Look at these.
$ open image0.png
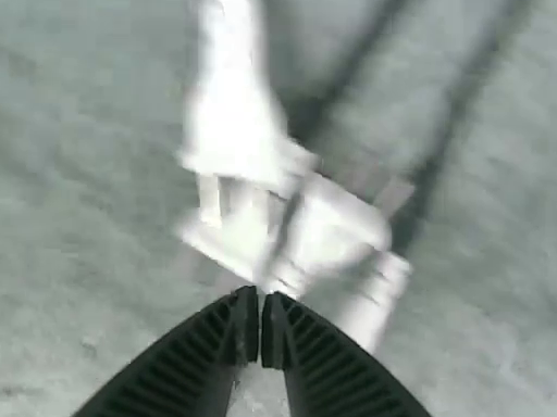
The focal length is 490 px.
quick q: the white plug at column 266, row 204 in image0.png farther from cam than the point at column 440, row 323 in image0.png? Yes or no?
no

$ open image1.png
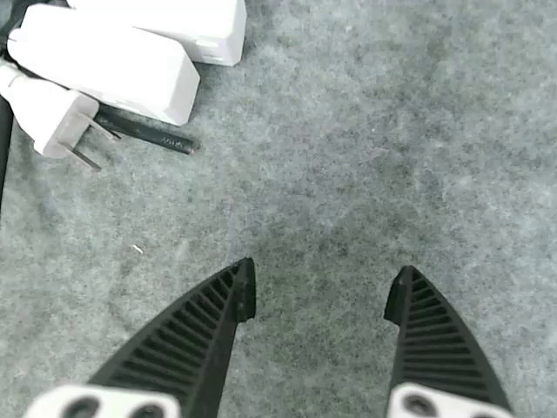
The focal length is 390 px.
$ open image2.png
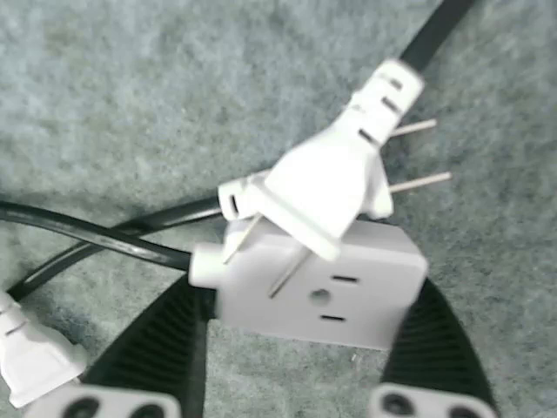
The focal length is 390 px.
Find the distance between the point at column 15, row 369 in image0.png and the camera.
17.2 cm

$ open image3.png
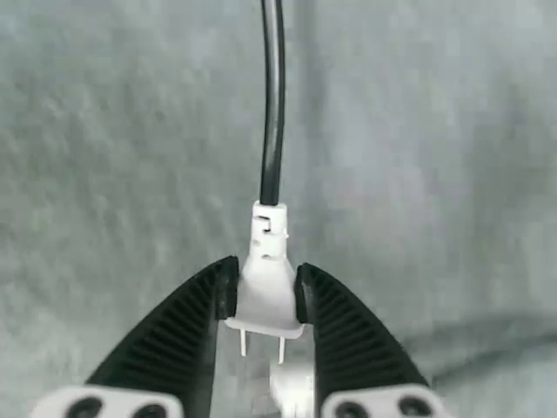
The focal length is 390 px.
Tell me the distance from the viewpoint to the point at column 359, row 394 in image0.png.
9.1 cm

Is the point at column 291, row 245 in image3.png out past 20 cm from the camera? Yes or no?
no

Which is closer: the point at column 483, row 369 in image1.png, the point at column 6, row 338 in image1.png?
the point at column 483, row 369 in image1.png

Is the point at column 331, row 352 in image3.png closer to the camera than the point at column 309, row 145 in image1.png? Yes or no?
yes

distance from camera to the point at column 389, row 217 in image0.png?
14.3 cm

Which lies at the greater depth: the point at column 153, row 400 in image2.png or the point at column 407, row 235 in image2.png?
the point at column 407, row 235 in image2.png

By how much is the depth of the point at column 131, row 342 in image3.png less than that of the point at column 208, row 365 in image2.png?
5.1 cm

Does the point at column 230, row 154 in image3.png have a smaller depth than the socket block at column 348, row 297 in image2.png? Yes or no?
no

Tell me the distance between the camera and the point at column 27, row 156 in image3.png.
13.2 cm

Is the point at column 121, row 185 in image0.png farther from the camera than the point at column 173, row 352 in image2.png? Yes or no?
yes

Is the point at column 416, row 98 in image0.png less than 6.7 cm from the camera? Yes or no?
no

